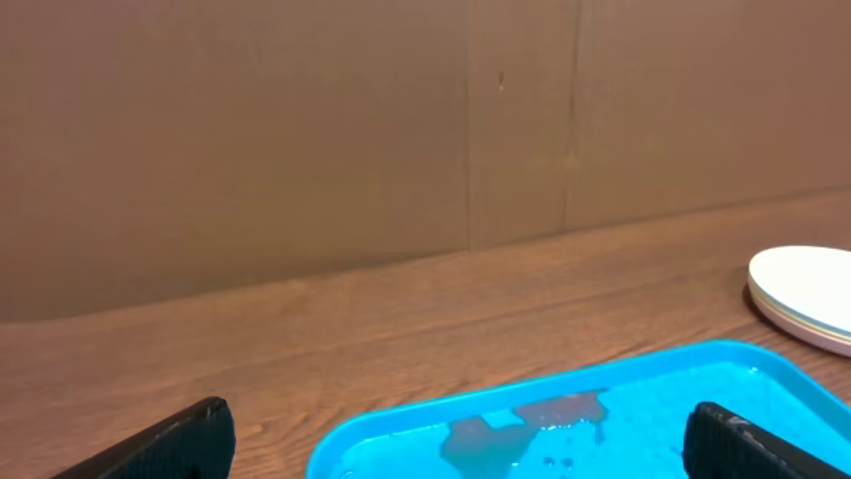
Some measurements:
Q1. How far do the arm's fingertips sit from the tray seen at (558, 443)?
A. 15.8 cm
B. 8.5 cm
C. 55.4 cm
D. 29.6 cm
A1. D. 29.6 cm

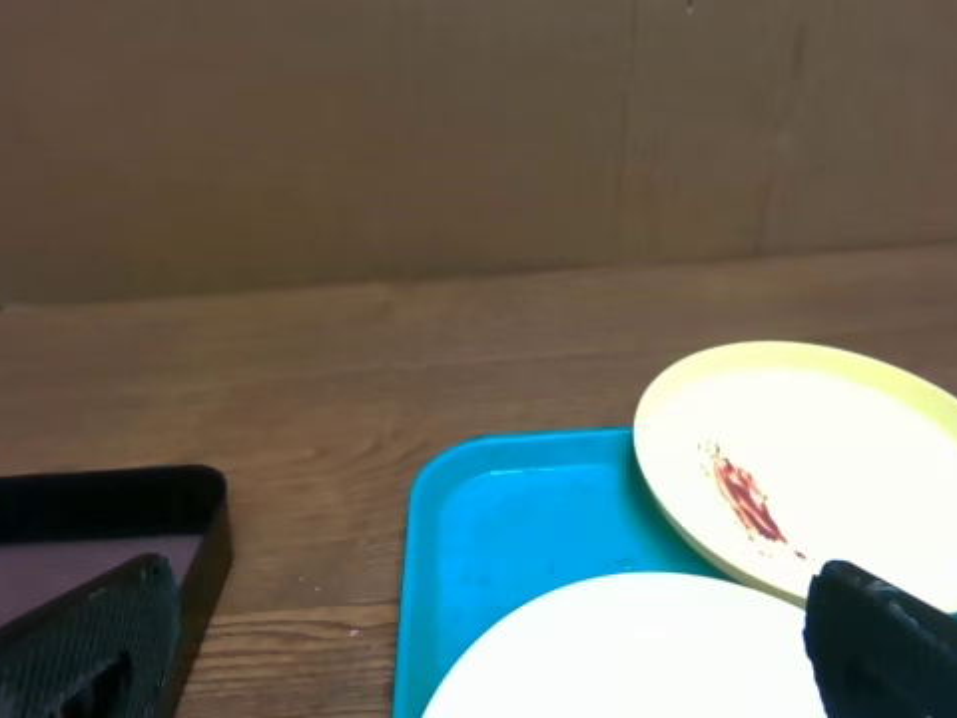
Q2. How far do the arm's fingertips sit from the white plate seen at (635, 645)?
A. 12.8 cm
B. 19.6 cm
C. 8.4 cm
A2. B. 19.6 cm

